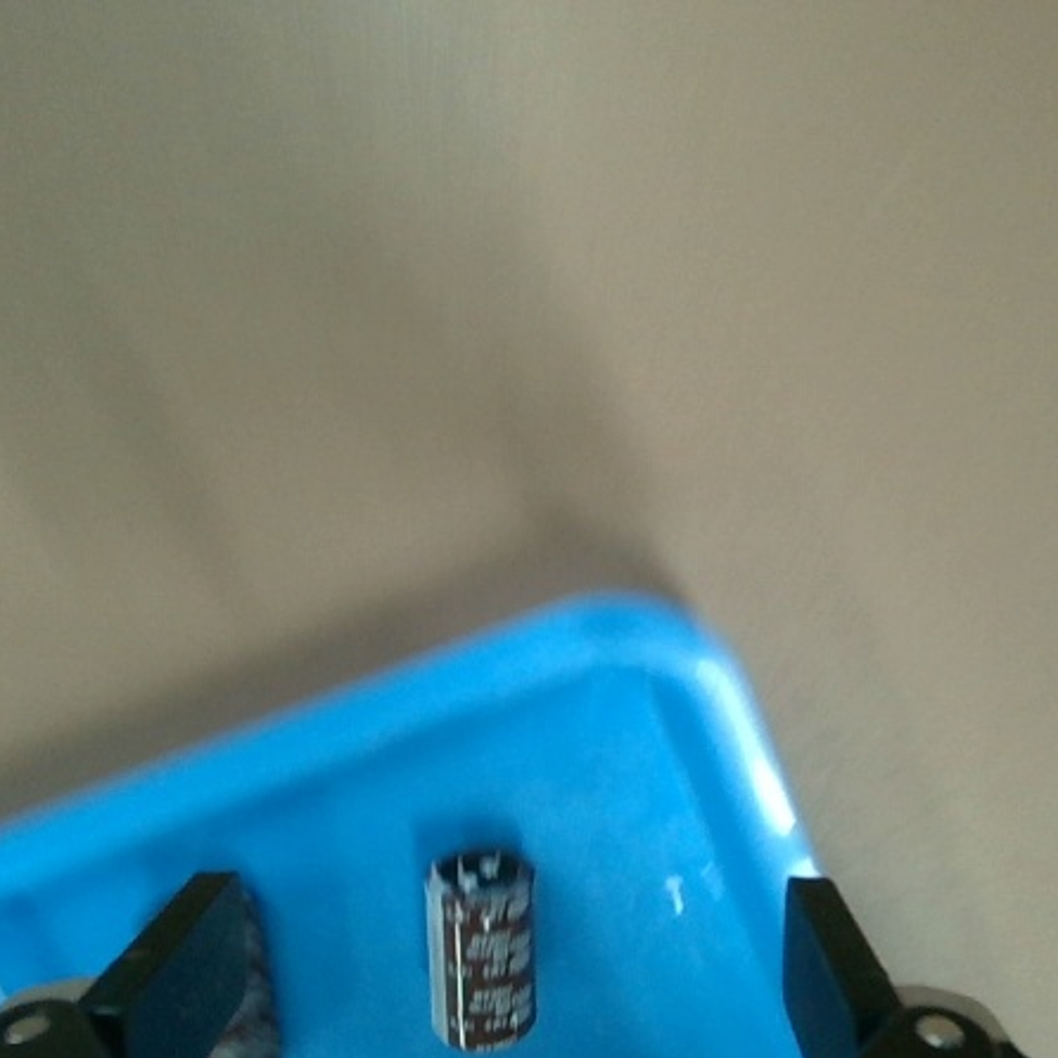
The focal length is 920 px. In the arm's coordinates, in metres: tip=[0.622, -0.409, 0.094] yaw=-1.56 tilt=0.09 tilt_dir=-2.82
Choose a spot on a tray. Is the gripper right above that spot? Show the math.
Tray: pixel (613, 712)
Spot straight below the gripper: (526, 739)
Gap right in the picture ~ 0.024 m
Gap up in the picture ~ 0.007 m
Picture right, in the arm's axes = (cos(yaw), sin(yaw)) = (cos(-1.56), sin(-1.56)) = (0.011, -1.000)
Picture up, in the arm's axes = (-sin(yaw), cos(yaw)) = (1.000, 0.011)
Move = gap right * picture right + gap up * picture up = 0.024 * (0.011, -1.000) + 0.007 * (1.000, 0.011) = (0.007, -0.024) m
Target = tip + move = (0.622, -0.409) + (0.007, -0.024) = (0.629, -0.433) m
Distance to move = sqrt(0.007**2 + (-0.024)**2) = 0.025 m
Lined up (within 0.02 m)? 0.025 >= 0.02, so no
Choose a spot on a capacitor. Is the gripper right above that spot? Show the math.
Capacitor: pixel (485, 950)
Spot straight below the gripper: (526, 739)
Gap right in the picture ~ -0.013 m
Gap up in the picture ~ -0.052 m
Picture right, in the arm's axes = (cos(yaw), sin(yaw)) = (cos(-1.56), sin(-1.56)) = (0.011, -1.000)
Picture up, in the arm's axes = (-sin(yaw), cos(yaw)) = (1.000, 0.011)
Move = gap right * picture right + gap up * picture up = -0.013 * (0.011, -1.000) + (-0.052) * (1.000, 0.011) = (-0.052, 0.012) m
Target = tip + move = (0.622, -0.409) + (-0.052, 0.012) = (0.570, -0.397) m
Distance to move = sqrt((-0.052)**2 + 0.012**2) = 0.053 m
Lined up (within 0.02 m)? 0.053 >= 0.02, so no
